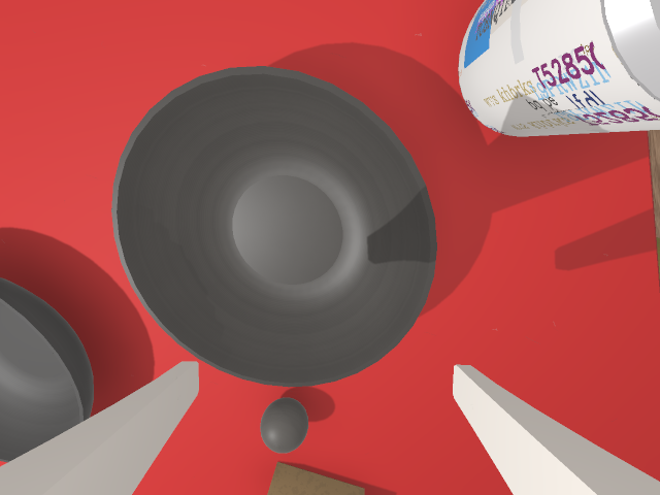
Break down the path from the hand to the ball into its three gripper-frame parts.
Left: 0.031 metres, then down: 0.084 metres, then forward: 0.087 metres
Compute the displacement from the fingertips to the bowl seen at <274, 226> in the end-effector frame.
Left: 0.034 metres, then up: 0.059 metres, then forward: 0.079 metres
I need to line up with the bowl seen at <38, 373>. How far sideways?
Left: 0.267 metres
the can less than 0.06 metres from the end effector fingertips
(yes/no)
No
For alignment with point <650, 358>, is a rightward move of the end effector required? (yes/no)
Yes
Sideways, where's point <204, 365> compared to the fingertips?
Left: 0.103 metres
Is point <207, 282> within a radius of 0.3 metres around the gripper fingertips? (yes/no)
Yes
